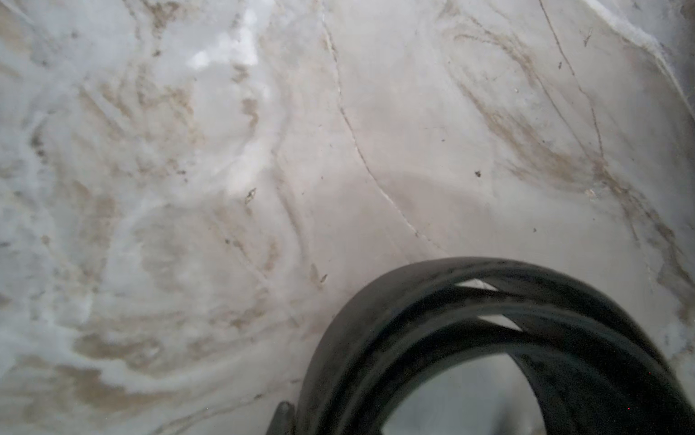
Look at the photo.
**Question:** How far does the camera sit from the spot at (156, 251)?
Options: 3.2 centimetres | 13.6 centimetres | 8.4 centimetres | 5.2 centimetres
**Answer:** 8.4 centimetres

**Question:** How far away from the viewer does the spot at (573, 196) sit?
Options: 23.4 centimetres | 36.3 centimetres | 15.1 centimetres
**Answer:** 15.1 centimetres

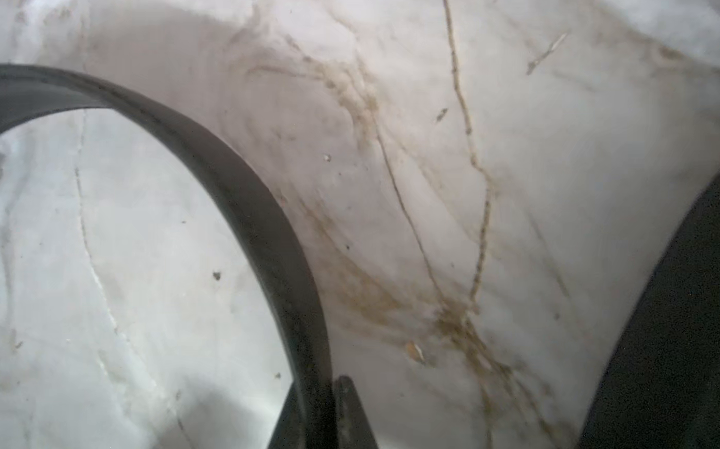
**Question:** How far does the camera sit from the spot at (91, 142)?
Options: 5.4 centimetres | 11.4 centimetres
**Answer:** 11.4 centimetres

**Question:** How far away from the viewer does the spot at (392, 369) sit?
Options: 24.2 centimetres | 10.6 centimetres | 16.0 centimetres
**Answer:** 10.6 centimetres

